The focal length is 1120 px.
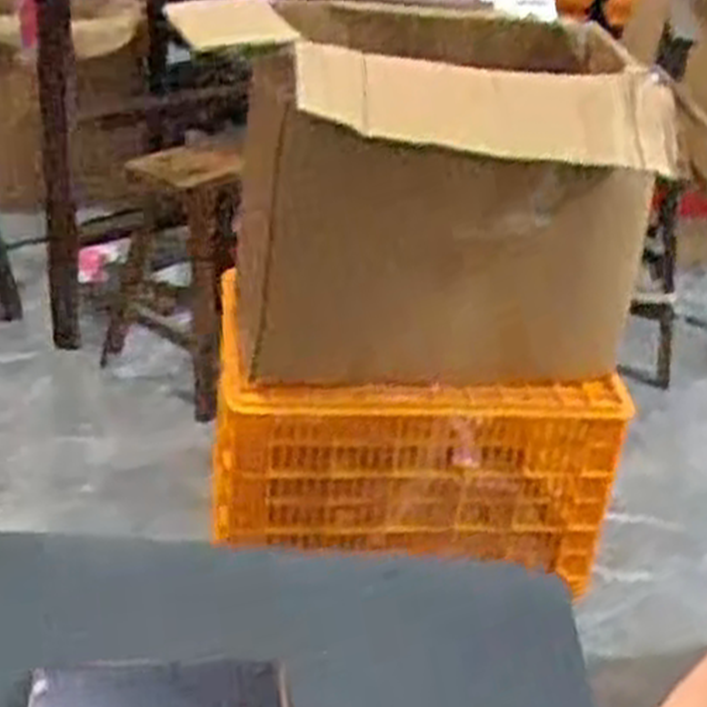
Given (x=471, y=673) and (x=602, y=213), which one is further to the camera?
(x=602, y=213)

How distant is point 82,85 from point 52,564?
1.904 meters

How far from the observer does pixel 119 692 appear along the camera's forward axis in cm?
72.2

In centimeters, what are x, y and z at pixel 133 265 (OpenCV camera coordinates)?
(-48.7, -19.5, 251.1)

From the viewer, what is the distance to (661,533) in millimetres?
2173

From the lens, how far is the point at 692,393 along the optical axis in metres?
2.511

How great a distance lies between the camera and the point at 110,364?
7.875 ft

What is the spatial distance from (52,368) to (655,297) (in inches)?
53.23

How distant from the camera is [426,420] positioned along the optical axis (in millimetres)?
1683

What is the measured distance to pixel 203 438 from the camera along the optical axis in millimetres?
2252

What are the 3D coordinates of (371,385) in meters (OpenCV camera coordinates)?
(0.026, 0.046, 1.656)

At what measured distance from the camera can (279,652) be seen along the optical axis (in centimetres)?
74.5

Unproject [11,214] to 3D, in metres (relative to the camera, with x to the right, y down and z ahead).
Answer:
(-0.786, -0.321, 2.630)

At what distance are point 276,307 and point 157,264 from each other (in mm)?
953

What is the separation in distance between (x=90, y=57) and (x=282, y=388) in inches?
47.47

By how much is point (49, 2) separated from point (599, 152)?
1.322 metres

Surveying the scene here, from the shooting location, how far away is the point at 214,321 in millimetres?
2379

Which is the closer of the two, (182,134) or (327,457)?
(327,457)

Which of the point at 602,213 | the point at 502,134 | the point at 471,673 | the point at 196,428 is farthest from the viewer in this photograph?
the point at 196,428

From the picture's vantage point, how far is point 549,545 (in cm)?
188.7

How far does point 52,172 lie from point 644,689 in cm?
172.8

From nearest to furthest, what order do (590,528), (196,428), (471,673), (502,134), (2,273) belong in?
(471,673), (502,134), (590,528), (196,428), (2,273)

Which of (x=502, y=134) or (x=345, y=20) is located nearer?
(x=502, y=134)
